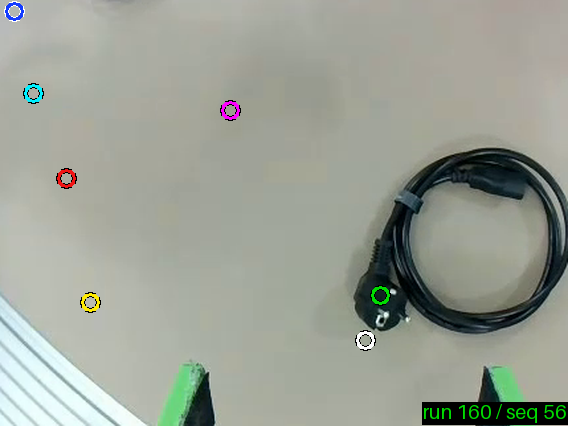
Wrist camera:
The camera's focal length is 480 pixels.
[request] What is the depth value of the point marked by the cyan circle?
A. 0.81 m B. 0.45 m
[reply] B
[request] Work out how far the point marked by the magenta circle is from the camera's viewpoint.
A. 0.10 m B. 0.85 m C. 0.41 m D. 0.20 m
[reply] C
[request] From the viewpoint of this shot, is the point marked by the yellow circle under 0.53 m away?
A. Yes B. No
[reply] A
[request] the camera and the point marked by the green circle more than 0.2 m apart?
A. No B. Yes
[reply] B
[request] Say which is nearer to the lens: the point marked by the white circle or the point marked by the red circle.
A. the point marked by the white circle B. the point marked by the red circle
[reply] A
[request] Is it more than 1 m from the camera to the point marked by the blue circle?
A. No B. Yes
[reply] A
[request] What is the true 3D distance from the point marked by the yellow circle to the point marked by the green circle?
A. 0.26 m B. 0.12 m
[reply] A
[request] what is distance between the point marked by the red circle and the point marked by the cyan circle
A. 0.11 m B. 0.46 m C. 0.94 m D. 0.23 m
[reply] A
